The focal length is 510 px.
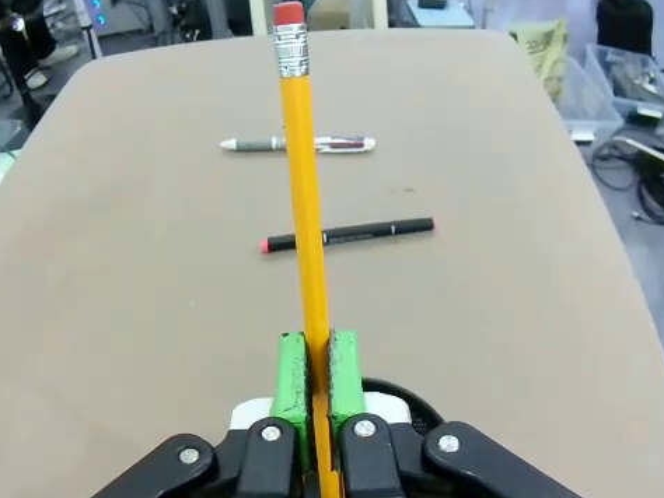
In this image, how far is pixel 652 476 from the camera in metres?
0.24

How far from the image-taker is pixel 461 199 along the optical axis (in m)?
0.41

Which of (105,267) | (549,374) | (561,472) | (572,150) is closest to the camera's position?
(561,472)

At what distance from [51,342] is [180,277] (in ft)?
0.37

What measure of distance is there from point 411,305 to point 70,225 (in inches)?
11.89

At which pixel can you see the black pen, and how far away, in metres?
[348,238], 0.376 metres

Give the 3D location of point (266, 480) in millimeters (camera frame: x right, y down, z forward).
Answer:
(-12, 42, 86)

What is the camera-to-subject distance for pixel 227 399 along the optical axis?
301mm

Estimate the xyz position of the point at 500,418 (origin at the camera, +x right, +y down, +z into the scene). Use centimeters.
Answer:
(10.1, 10.1, 28.1)

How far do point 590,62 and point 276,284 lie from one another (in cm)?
223.2

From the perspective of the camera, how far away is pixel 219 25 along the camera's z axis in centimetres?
218.2

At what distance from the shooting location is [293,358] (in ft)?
0.42

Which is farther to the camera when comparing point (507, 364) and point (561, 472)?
point (507, 364)

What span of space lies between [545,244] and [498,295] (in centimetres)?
6.6

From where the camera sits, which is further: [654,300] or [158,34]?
[158,34]

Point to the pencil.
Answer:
(301, 186)

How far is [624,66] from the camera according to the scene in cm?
204.9

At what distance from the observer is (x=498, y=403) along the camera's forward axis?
0.945 ft

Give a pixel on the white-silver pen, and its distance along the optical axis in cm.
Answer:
(345, 146), 44.7 cm

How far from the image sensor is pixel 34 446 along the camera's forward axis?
278 mm
